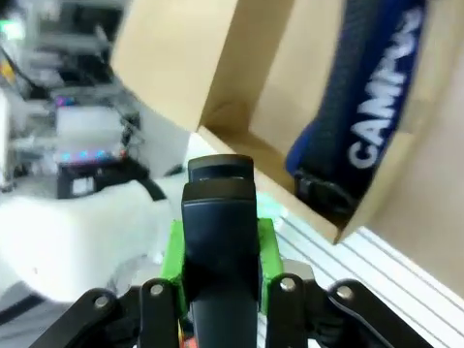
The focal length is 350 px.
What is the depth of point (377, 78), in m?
0.264
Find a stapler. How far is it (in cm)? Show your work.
Location: (220, 237)
Opposite edges: (184, 261), (258, 260)
Span in the image = sqrt((258 - 184)^2 + (261 - 260)^2) = 74 px
True span: about 2.7 cm
Distance = focal length * true span / span in the image = 350 * 2.7 / 74 = 12.8 cm
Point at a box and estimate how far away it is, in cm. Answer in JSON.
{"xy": [279, 43], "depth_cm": 36.9}
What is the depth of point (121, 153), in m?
2.258
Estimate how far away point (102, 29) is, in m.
2.133
